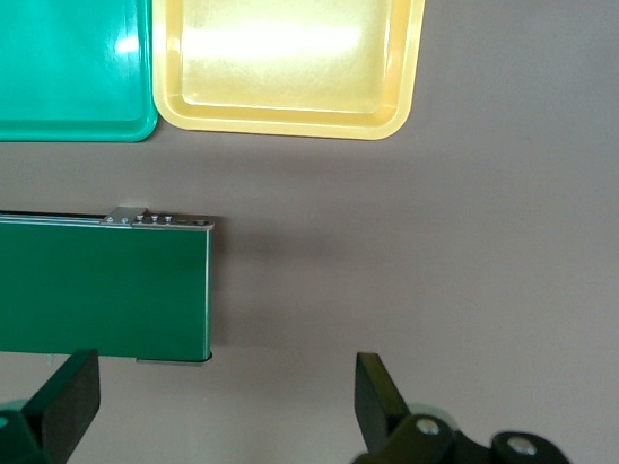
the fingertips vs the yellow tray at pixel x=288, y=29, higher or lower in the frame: lower
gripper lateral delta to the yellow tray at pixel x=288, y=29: 43mm to the right
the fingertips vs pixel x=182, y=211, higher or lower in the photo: lower
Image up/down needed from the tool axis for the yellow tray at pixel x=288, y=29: up
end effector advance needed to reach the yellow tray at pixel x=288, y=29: 316mm
